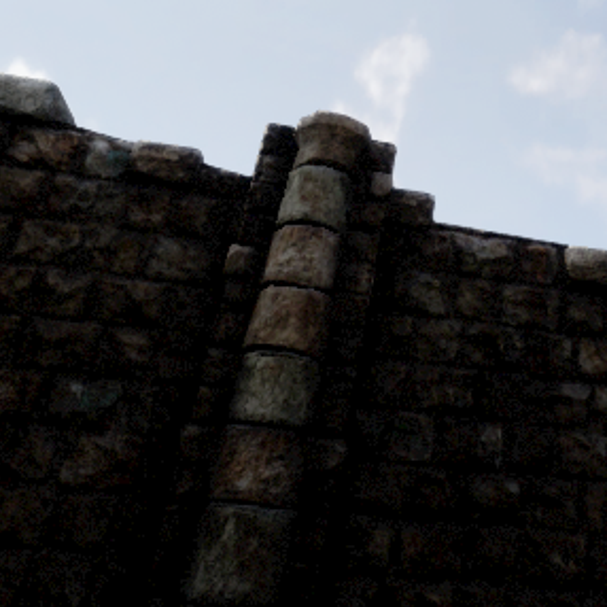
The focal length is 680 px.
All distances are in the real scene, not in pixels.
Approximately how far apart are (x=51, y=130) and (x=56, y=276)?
1.53m

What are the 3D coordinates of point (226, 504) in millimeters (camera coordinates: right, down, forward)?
(-553, 1538, 5420)

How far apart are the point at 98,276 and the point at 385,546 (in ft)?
11.6

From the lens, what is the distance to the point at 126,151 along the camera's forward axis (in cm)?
711

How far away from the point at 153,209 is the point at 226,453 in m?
2.59

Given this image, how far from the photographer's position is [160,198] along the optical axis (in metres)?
6.94

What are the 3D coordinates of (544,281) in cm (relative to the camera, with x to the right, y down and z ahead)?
(247, -23, 663)

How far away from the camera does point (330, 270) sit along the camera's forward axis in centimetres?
619

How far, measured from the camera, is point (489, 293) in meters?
6.60

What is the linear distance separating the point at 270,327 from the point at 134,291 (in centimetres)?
147

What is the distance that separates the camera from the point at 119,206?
6912mm

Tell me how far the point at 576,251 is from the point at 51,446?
16.9 ft

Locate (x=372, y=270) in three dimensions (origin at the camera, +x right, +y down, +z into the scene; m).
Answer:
(0.68, -0.31, 6.40)

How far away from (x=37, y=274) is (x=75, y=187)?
0.92m

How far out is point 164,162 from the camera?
698cm

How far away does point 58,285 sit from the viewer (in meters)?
6.64

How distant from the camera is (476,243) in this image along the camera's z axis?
6.78m

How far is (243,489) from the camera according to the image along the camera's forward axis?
539cm
